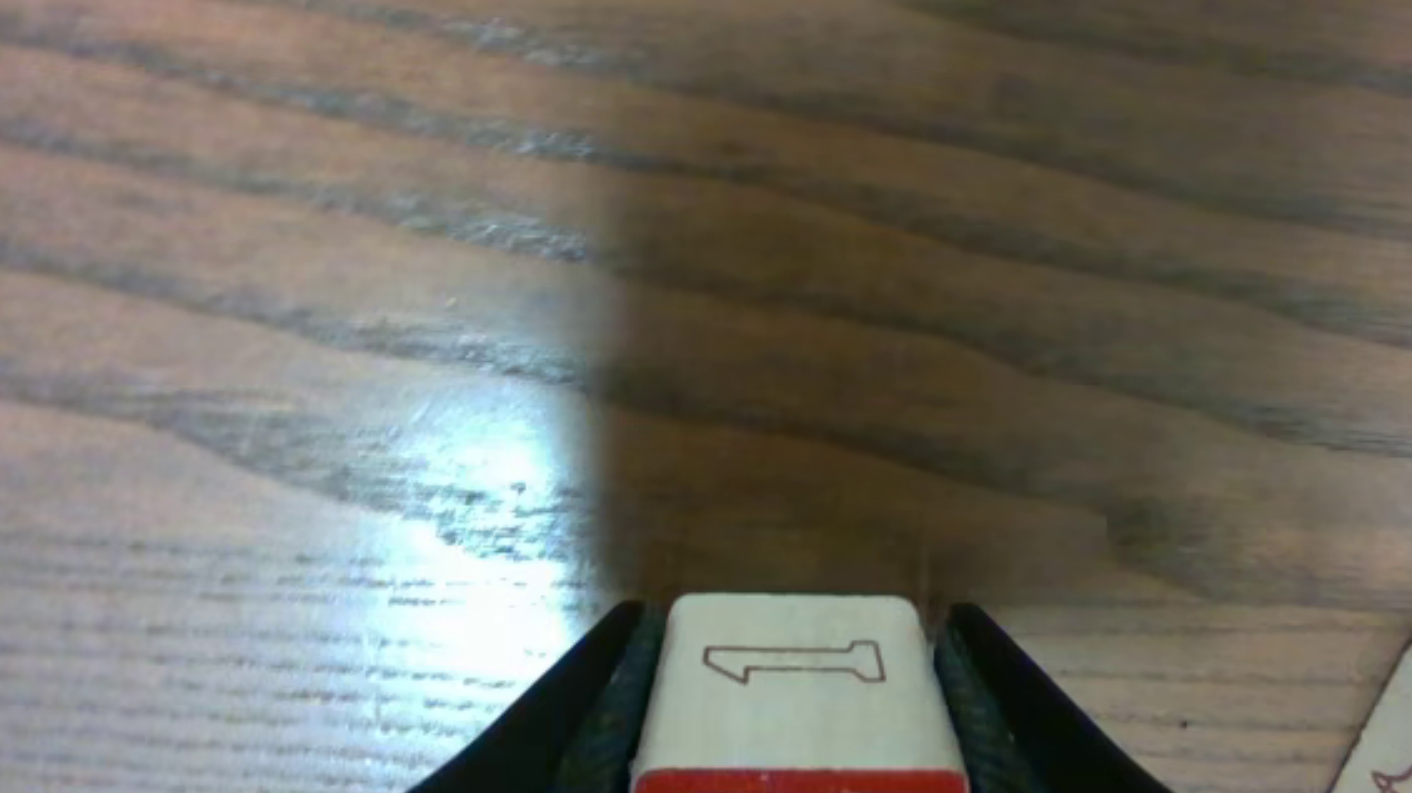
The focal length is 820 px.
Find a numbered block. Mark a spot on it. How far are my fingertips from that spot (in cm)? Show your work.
Where the fingertips would meet: at (784, 643), depth: about 9.5 cm
Numbered block: at (794, 709), depth: about 7.5 cm
Ahead = object depth - fingertip depth = 7.5 - 9.5 = -2.0 cm
Right of the fingertips: about 0.1 cm
Down from the fingertips: about -0.1 cm
Straight-line distance = sqrt(ahead^2 + right^2 + down^2) = sqrt((-2.0)^2 + 0.1^2 + (-0.1)^2) = 2.0 cm
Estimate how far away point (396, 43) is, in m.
0.08
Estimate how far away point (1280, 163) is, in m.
0.09
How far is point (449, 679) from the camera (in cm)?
10.0
